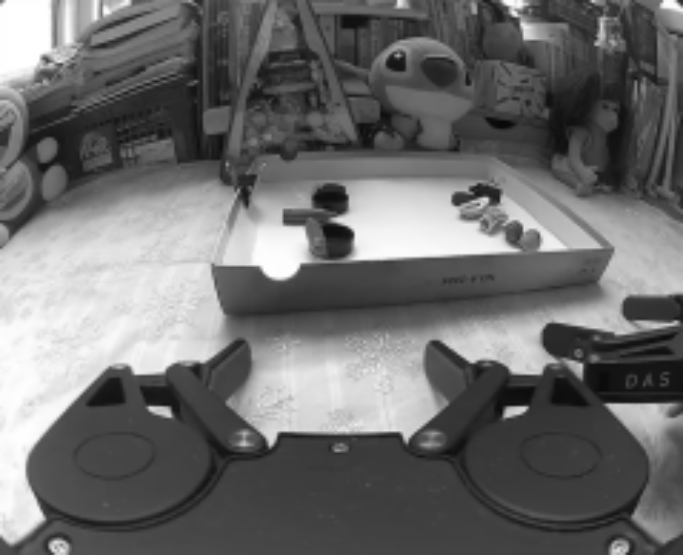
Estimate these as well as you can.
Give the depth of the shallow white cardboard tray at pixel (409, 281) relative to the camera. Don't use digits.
Eighteen centimetres

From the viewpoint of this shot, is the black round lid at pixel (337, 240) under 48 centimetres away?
Yes

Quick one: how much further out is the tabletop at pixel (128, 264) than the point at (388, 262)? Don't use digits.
Five centimetres

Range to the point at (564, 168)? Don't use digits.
Forty-two centimetres

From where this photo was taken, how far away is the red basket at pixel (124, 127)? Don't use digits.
Thirty-eight centimetres

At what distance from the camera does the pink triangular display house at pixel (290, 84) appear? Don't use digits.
Thirty-three centimetres

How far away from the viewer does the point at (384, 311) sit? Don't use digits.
Eighteen centimetres

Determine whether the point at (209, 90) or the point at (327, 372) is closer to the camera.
The point at (327, 372)

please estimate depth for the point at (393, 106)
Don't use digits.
Thirty-seven centimetres

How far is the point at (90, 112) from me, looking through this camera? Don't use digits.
Thirty-four centimetres

